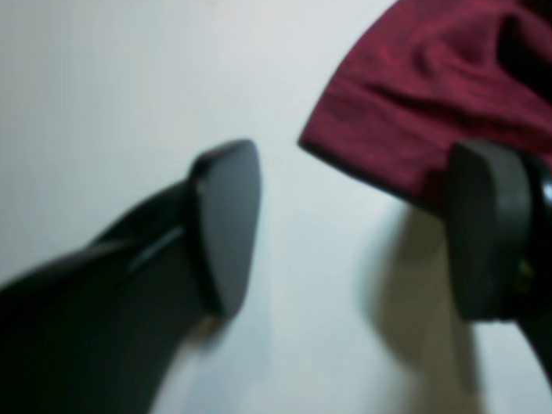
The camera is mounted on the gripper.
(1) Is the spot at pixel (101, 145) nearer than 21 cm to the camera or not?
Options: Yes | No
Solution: Yes
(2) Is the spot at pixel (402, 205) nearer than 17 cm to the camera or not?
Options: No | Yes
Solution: Yes
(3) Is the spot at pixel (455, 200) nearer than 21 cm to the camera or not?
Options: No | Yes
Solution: Yes
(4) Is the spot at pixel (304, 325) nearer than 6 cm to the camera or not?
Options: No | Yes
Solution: No
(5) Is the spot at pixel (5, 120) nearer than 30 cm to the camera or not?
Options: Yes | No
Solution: Yes
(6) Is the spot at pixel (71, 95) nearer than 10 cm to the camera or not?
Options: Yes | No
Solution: No
